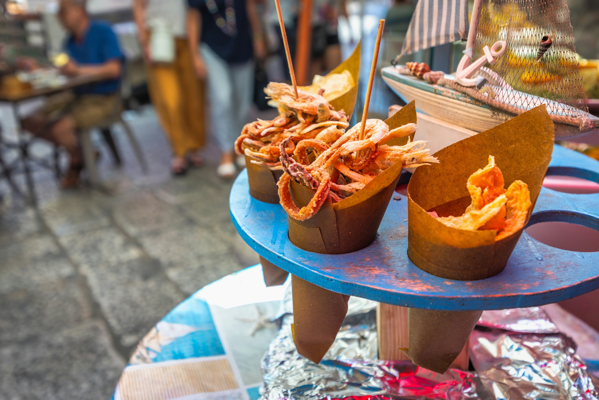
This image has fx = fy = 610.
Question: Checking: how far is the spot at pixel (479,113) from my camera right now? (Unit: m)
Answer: 0.595

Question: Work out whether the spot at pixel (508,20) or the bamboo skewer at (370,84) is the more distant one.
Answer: spot at pixel (508,20)

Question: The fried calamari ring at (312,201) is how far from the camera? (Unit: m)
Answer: 0.485

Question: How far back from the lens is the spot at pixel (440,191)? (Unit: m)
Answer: 0.545

